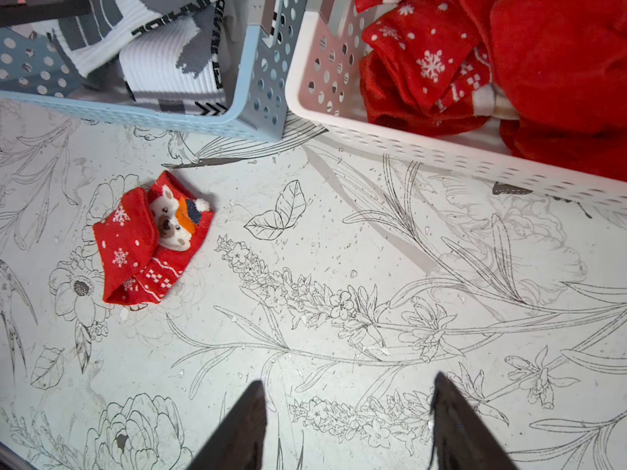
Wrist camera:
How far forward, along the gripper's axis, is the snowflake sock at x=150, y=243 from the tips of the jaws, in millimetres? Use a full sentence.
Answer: The along-axis distance from the fingertips to the snowflake sock at x=150, y=243 works out to 193 millimetres.
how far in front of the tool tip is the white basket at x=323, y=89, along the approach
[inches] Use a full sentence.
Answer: The along-axis distance from the fingertips to the white basket at x=323, y=89 works out to 7.3 inches.
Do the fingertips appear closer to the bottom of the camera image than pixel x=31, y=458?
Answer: No.
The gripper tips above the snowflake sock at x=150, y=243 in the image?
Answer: No.
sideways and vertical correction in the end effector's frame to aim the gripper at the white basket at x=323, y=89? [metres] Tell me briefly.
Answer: You'd move 0.020 metres to the left and 0.059 metres up.
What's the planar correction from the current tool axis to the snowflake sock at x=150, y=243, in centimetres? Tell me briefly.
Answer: Move 18.5 centimetres to the left and 6.8 centimetres down.
